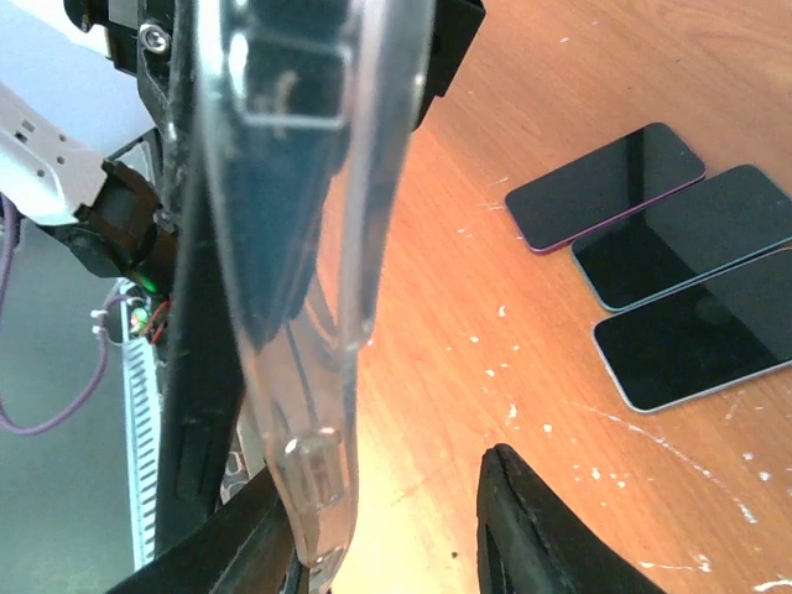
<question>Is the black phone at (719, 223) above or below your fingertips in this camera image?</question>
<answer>above</answer>
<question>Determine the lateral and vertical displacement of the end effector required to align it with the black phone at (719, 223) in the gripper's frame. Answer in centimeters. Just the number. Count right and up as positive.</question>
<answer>[22.7, -4.1]</answer>
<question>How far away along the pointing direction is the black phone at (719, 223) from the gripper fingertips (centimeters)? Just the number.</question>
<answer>26.2</answer>
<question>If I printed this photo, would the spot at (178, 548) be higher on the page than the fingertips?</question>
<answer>no</answer>
